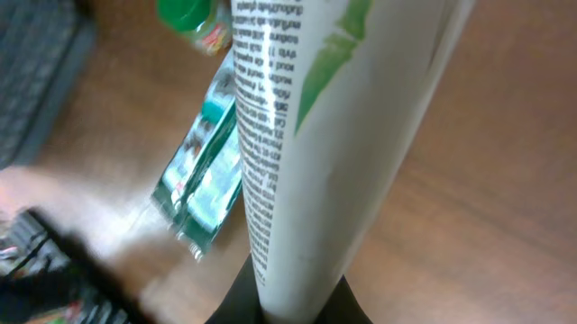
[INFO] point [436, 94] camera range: 0.310 m
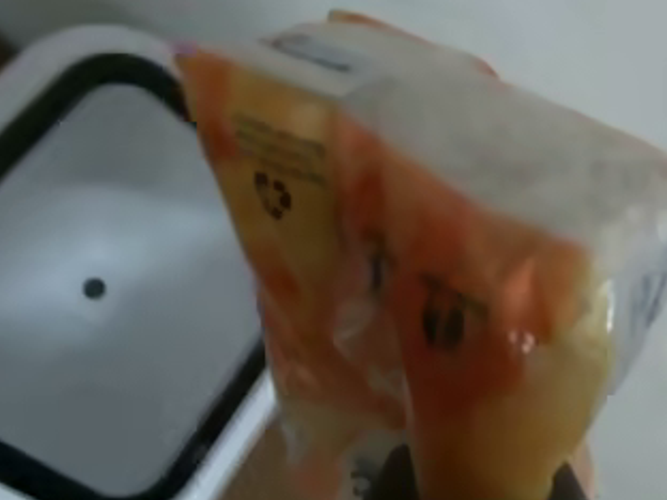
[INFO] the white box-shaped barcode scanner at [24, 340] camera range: 0.154 m
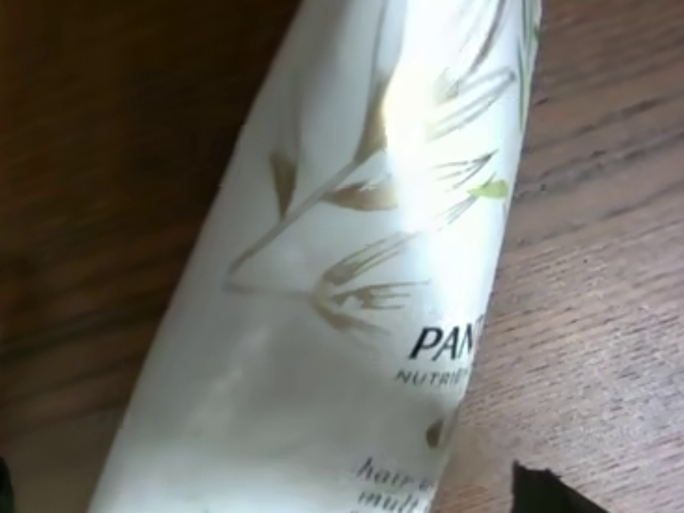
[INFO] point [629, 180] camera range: 0.144 m
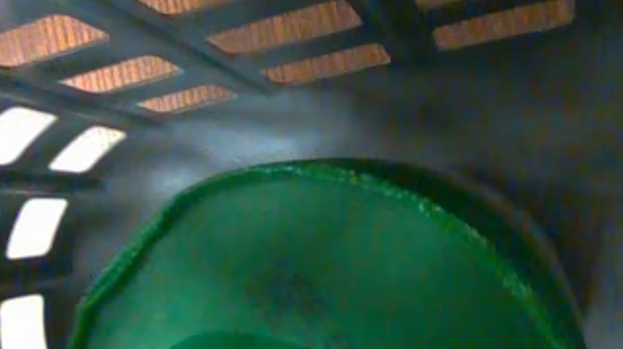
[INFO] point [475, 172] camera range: 0.146 m
